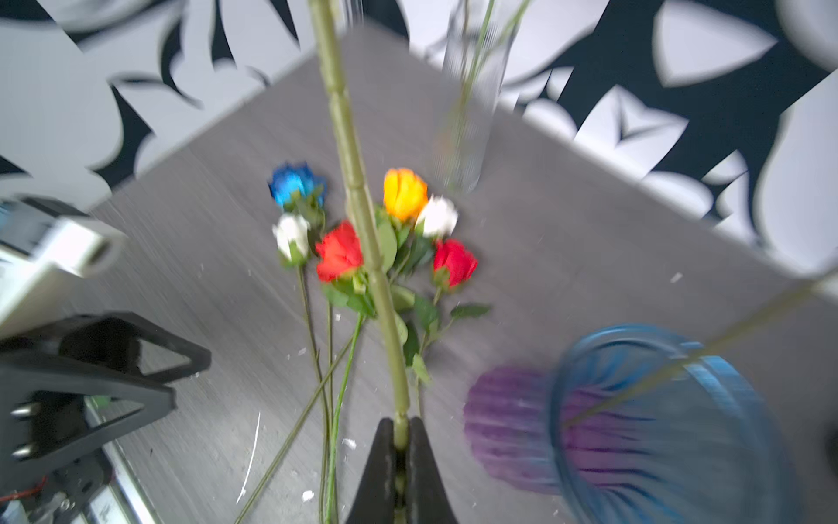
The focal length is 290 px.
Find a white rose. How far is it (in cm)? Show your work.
Pixel: (437, 215)
Opposite edges: (429, 236), (447, 199)
Size in pixels = √((447 − 429)² + (236 − 199)²) = 41 px
True size ≈ 5.3 cm
Depth = focal length × true size ÷ size in pixels = 290 × 5.3 ÷ 41 = 37.5 cm
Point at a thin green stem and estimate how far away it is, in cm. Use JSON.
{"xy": [336, 422], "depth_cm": 32.3}
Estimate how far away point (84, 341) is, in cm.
21.3
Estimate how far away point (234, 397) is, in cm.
34.7
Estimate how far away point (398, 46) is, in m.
0.591
